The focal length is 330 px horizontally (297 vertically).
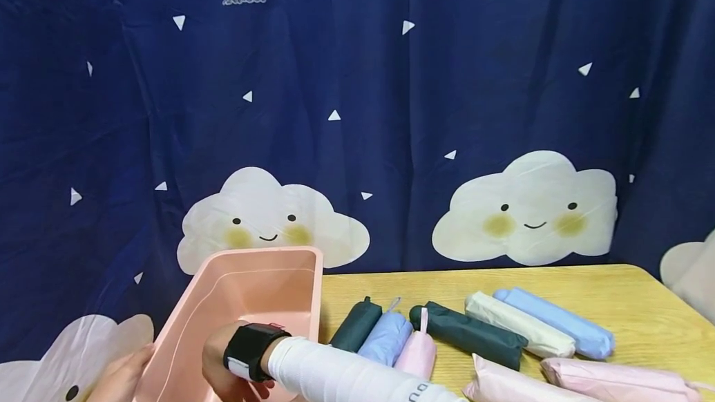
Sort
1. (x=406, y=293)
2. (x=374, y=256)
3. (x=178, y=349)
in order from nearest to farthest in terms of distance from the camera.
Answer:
(x=178, y=349)
(x=406, y=293)
(x=374, y=256)

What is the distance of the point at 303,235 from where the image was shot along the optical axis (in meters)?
0.753

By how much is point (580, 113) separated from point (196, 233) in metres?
0.815

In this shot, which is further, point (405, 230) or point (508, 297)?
point (405, 230)

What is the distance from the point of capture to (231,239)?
0.751 metres

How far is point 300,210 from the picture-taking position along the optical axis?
72.3cm

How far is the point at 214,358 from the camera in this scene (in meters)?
0.389

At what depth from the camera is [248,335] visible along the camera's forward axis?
370 mm

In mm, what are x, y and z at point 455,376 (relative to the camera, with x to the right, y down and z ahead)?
(156, 316, 563)

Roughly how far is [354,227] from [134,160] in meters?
0.452

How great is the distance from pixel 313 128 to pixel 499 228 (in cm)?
47.2

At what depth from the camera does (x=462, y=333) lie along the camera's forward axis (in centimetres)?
58.1

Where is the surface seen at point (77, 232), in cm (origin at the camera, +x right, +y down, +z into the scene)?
(-34.7, 4.4, 38.0)

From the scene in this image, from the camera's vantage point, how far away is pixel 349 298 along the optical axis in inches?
28.31

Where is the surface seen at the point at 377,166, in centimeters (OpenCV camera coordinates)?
(4.0, -7.9, 68.9)

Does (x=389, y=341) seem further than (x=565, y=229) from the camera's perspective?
No

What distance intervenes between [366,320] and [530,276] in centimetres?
38.9

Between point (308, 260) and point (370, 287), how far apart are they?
0.679 feet

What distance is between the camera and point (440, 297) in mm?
704

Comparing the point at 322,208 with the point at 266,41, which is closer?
the point at 266,41

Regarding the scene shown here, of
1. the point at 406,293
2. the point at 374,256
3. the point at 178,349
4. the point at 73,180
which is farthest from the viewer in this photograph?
the point at 374,256

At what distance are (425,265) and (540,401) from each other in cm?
35.4

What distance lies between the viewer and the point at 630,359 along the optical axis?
22.83 inches
